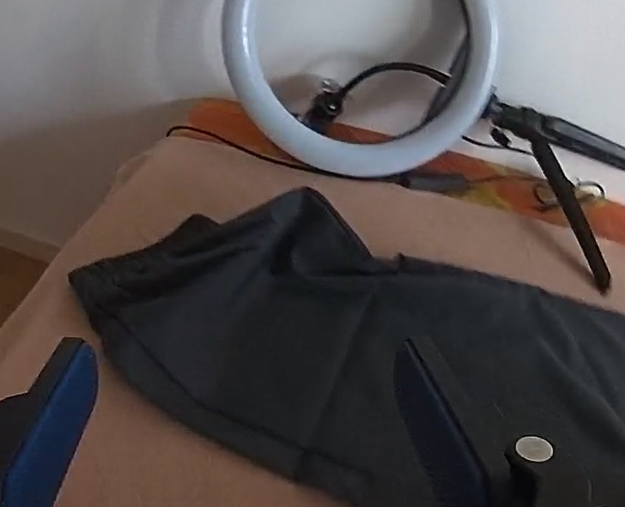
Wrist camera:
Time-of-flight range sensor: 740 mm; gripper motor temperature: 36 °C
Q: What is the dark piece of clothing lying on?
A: A tan cloth-covered surface
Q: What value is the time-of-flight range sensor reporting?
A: 740 mm
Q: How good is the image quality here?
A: The picture is somewhat soft and grainy, but the main objects are still easy to make out.
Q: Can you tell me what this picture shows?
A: A dark garment with a gathered edge lies on a tan cloth-covered surface, with a ring light and a black stand behind it and the gripper's two fingers in the foreground.
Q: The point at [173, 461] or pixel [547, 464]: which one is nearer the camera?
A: pixel [547, 464]
